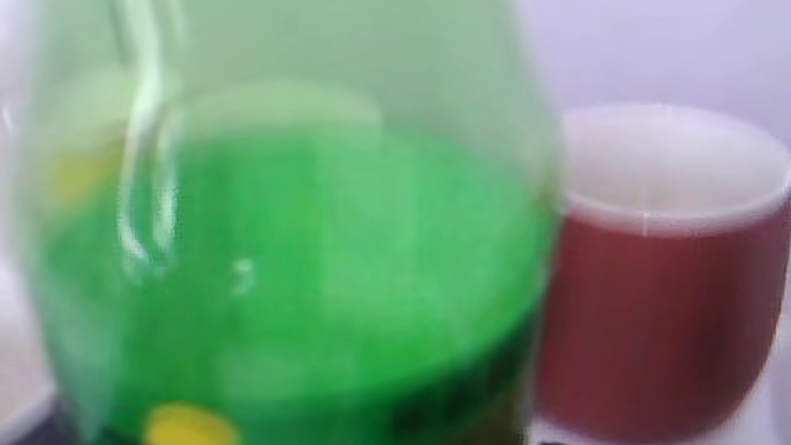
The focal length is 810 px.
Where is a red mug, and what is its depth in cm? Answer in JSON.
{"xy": [666, 274], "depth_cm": 19.0}
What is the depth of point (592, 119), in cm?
23.2
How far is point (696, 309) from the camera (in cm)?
19.4
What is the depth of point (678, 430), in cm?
20.8
